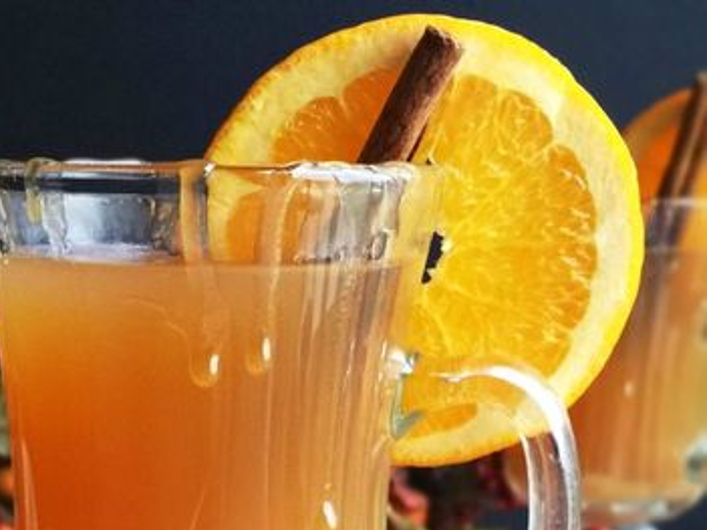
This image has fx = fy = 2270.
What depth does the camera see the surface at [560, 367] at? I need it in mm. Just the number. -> 394
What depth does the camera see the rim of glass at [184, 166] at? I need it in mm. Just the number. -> 356
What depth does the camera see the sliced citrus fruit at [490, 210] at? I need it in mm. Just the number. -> 387
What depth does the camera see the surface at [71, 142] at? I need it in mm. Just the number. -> 455
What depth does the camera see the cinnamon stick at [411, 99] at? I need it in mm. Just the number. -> 363
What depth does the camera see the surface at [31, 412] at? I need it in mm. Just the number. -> 390
